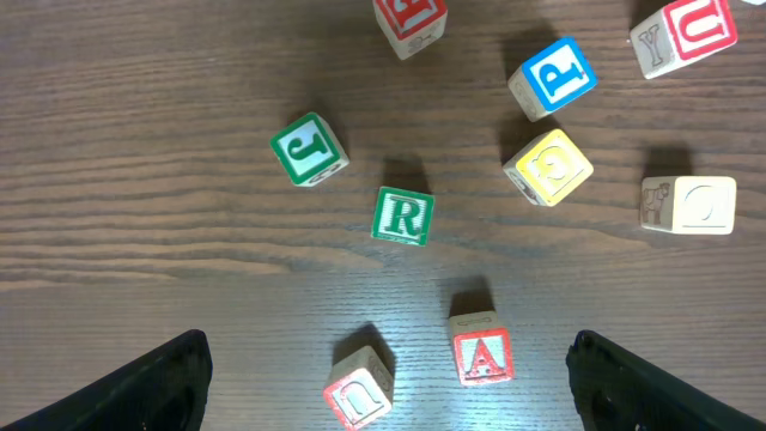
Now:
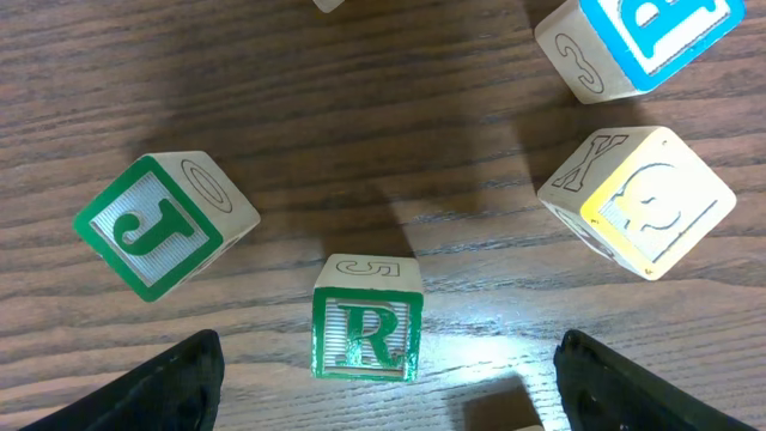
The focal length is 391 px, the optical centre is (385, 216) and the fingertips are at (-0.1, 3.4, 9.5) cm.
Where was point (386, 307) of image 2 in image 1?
[414, 202]
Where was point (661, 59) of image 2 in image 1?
[557, 98]
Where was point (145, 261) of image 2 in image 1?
[299, 163]
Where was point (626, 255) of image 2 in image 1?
[538, 191]
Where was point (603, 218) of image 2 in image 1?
[527, 170]
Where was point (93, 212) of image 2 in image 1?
[280, 136]
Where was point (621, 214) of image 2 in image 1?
[536, 169]
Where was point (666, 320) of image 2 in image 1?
[572, 252]
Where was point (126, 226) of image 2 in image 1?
[294, 145]
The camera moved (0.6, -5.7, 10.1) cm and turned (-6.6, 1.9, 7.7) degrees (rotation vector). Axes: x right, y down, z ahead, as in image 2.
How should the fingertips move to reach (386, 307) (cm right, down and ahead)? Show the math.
In image 1: (414, 202)
Lens distortion: small
Without the rotation = (414, 202) rotated by (6.6, -1.9, -7.7) degrees = (396, 154)
Parallax in y = 154 - 307 = -153 px
Pixels from centre = 154 - 216 = -62 px
Depth = (focal length * move down - pixels from centre * move ahead) / parallax = (391 * (-5.7) - (-62) * 10.1) / (-153) = (-2228.7 - (-626.2)) / (-153) = -1602.5 / (-153) = 10.5 cm
Right of the camera = (x - centre x) * depth / focal length = (386 - 385) * 10.5 / 391 = 0.0 cm
Down from the camera = (y - centre y) * depth / focal length = (307 - 216) * 10.5 / 391 = 2.4 cm
Offset = (right, down, depth) - fingertips = (0.0, 2.4, 10.5) - (-0.1, 3.4, 9.5) = (0.1, -1.0, 1.0) cm
Between the fingers? maybe
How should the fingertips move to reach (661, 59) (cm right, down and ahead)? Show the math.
In image 1: (557, 98)
Lens distortion: small
Without the rotation = (557, 98) rotated by (6.6, -1.9, -7.7) degrees = (528, 27)
Parallax in x = 528 - 661 = -133 px
Pixels from centre = 528 - 385 = 143 px
Depth = (focal length * move right - pixels from centre * move ahead) / parallax = (391 * 0.6 - 143 * 10.1) / (-133) = (234.6 - 1444.3) / (-133) = -1209.7 / (-133) = 9.1 cm
Right of the camera ≈ 6.6 cm
Down from the camera ≈ -3.7 cm
Offset = (right, down, depth) - fingertips = (6.6, -3.7, 9.1) - (-0.1, 3.4, 9.5) = (6.7, -7.1, -0.4) cm
Between the fingers? no
